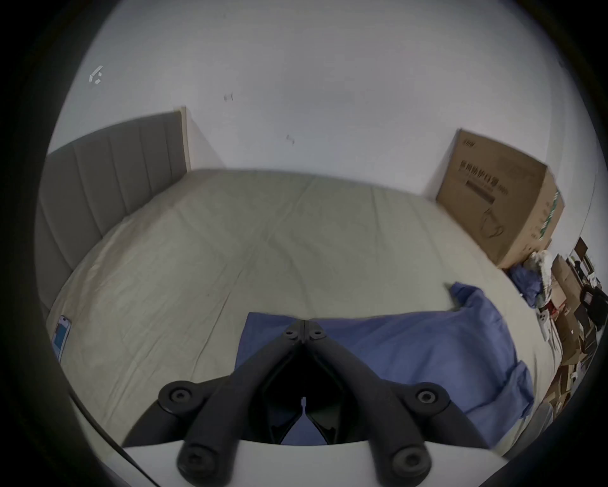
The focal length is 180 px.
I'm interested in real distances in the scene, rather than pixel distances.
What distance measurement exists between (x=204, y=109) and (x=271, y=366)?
1093 mm

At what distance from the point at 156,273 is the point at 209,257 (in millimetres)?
130

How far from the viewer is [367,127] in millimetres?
734

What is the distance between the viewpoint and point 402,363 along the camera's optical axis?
0.710ft

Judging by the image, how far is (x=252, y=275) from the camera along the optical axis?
332 millimetres

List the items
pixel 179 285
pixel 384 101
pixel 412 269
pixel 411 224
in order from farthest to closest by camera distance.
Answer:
1. pixel 384 101
2. pixel 411 224
3. pixel 412 269
4. pixel 179 285

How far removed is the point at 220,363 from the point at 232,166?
37.35 inches

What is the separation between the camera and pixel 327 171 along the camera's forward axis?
2.941 feet

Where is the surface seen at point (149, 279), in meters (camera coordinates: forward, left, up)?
(0.280, 0.325, -0.074)

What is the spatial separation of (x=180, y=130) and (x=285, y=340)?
1076 mm

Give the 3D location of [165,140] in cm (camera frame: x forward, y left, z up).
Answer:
(58.0, 64.7, 48.2)

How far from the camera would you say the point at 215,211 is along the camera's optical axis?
50.1cm

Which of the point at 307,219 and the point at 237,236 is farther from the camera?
the point at 307,219

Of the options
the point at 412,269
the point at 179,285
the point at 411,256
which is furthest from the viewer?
the point at 411,256

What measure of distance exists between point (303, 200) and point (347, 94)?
0.590 m

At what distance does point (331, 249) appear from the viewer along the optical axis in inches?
16.61

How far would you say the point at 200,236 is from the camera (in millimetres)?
407

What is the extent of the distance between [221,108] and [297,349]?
1.040 m

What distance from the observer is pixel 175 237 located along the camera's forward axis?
390 millimetres

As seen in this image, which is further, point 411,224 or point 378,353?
point 411,224

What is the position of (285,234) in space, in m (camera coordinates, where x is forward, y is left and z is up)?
(0.446, 0.047, 0.025)

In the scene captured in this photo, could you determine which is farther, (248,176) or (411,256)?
(248,176)

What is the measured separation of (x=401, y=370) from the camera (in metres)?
0.208
